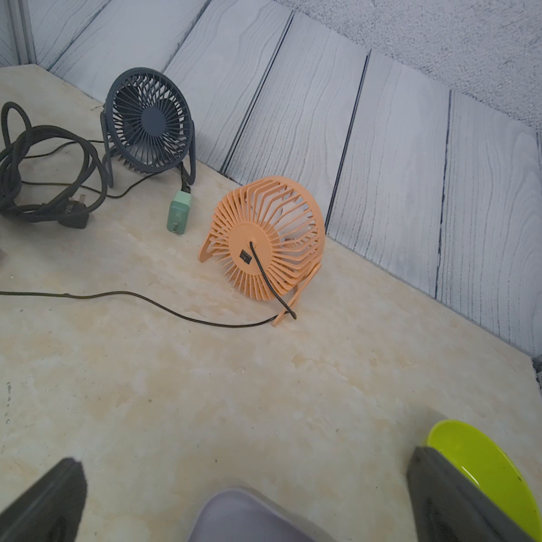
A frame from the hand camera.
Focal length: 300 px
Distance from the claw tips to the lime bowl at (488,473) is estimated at 362 mm.
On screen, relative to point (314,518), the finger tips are higher.
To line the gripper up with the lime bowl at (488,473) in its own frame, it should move 261 mm to the right and 208 mm down.
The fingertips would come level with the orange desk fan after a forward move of 262 mm.
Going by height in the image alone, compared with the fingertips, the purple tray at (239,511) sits lower.
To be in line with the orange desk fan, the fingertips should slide 31 mm to the right.
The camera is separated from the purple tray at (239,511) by 247 mm.
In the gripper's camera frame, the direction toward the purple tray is down.
